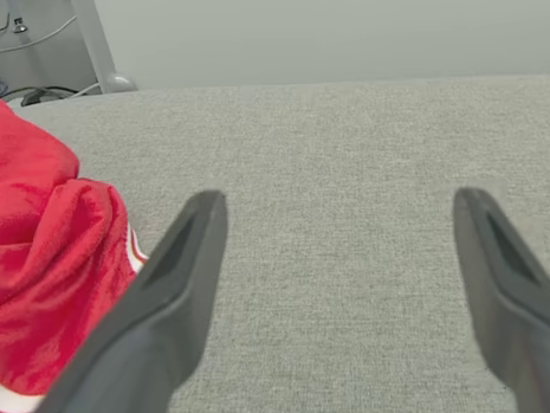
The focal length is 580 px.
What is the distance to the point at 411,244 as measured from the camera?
293 mm

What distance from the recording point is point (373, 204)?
0.319m

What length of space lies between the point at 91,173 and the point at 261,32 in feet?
1.176

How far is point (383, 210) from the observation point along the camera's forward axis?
31.5 cm

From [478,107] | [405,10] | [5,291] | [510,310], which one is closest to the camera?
[510,310]

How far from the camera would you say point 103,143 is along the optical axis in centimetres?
41.3

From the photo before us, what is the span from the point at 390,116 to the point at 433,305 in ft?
0.556

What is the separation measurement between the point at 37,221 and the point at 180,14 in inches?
18.59

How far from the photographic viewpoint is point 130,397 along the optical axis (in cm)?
7.2

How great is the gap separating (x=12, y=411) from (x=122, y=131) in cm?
22.7

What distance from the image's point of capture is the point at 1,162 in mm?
282

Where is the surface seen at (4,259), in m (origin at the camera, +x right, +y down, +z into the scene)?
(-0.112, 0.022, 0.247)

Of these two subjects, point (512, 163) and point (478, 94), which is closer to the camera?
point (512, 163)

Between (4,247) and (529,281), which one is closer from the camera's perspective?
(529,281)

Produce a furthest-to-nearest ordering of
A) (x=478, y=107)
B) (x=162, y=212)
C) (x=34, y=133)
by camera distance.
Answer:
(x=478, y=107)
(x=162, y=212)
(x=34, y=133)

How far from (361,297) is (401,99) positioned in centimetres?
19.7

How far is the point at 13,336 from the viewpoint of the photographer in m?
0.245

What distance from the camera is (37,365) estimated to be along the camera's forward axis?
0.258 m

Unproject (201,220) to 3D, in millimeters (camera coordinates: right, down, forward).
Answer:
(-12, 2, 95)

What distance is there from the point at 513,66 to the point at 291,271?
1.589ft

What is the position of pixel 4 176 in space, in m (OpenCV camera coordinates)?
(-0.127, -0.014, 0.279)

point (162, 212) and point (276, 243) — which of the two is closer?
point (276, 243)

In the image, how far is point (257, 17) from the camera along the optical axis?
2.171ft
